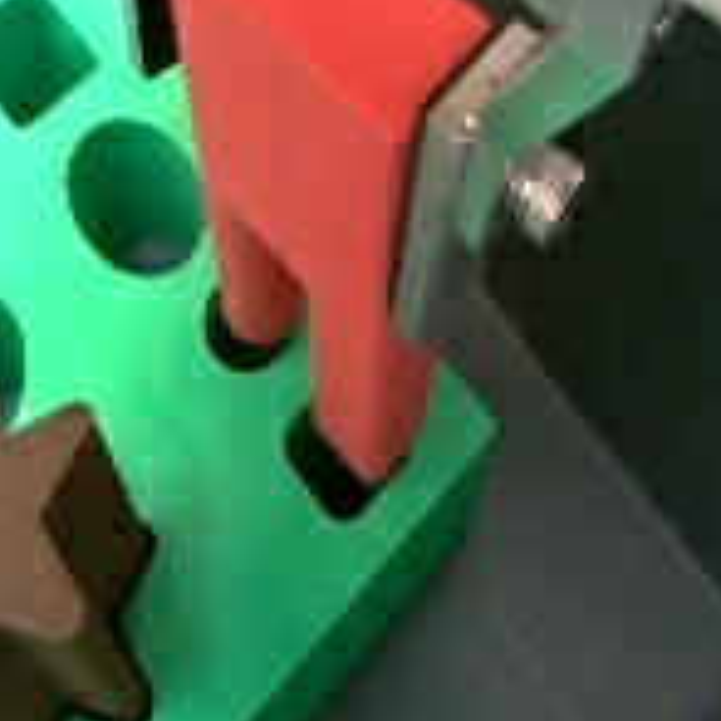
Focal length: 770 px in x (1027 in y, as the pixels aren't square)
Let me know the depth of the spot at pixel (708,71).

19.9 cm

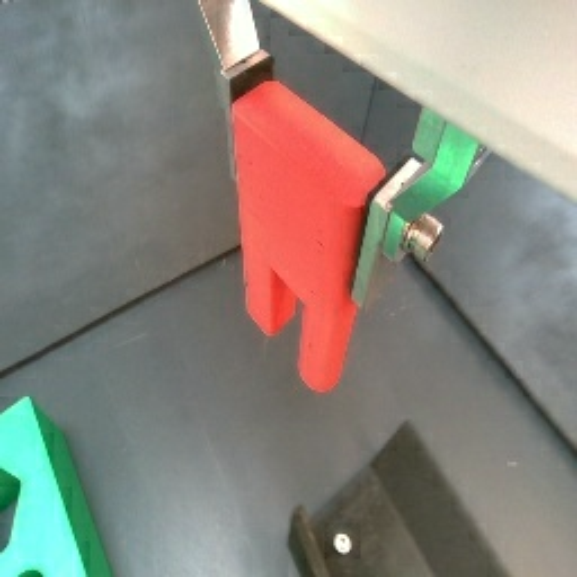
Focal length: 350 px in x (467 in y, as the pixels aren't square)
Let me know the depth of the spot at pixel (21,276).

29.9 cm

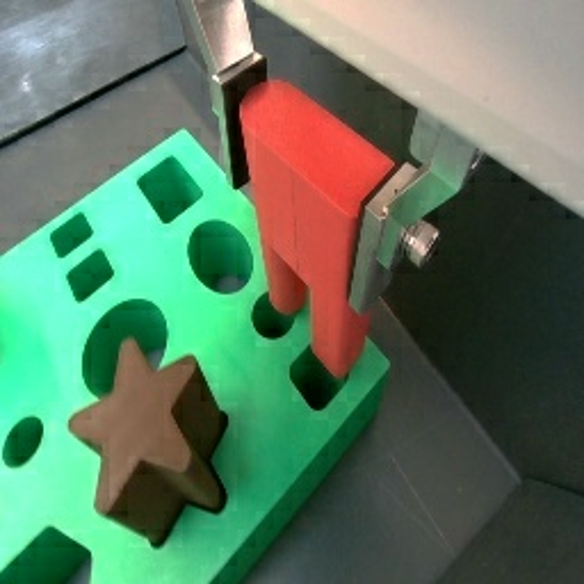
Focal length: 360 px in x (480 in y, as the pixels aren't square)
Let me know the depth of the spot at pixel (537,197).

16.8 cm

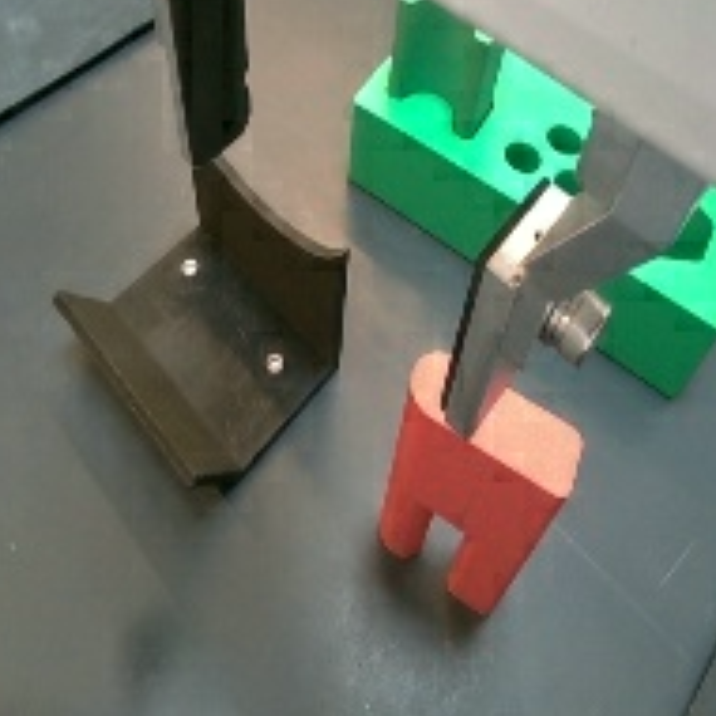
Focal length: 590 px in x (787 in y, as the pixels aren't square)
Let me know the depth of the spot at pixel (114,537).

28.8 cm

